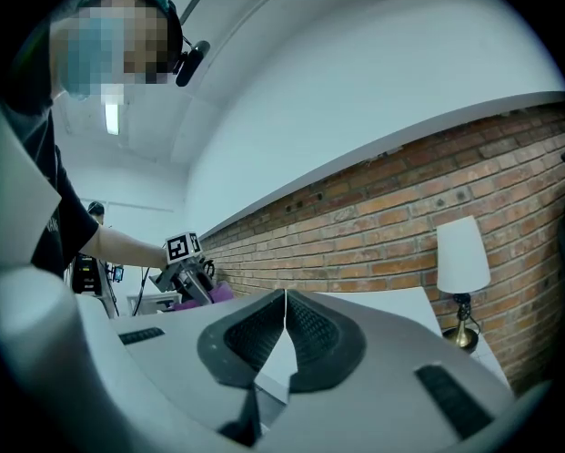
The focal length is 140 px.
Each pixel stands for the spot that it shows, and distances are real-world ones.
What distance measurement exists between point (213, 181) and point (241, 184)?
0.606 metres

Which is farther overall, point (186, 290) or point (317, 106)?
point (317, 106)

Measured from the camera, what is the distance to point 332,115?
0.436m

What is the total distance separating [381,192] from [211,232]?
142.3 centimetres

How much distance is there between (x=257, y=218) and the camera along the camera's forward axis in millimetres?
941

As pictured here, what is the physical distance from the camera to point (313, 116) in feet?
1.633

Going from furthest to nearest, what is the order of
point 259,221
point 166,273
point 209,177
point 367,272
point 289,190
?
point 209,177 > point 259,221 > point 289,190 > point 367,272 > point 166,273

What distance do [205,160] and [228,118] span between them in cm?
65.6

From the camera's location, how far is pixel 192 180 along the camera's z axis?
2.053m

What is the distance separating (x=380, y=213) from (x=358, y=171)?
0.196m

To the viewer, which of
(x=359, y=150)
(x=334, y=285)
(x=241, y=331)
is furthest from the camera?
(x=334, y=285)

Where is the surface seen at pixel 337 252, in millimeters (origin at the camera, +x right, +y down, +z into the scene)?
(232, 111, 547)

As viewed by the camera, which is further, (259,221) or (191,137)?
(191,137)

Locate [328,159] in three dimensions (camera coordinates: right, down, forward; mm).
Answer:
(167, -238, 448)

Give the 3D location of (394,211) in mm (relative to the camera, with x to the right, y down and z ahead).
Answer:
(400, -50, 409)

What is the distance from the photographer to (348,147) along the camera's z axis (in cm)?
39.8

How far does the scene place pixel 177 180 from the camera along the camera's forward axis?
89.48 inches

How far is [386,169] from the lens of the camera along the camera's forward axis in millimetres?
426

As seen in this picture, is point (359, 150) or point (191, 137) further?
point (191, 137)

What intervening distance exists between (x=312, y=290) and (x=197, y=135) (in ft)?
8.463

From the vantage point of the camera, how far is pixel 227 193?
993 mm

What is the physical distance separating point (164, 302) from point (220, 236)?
130.4cm

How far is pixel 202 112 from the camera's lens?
4.590 ft
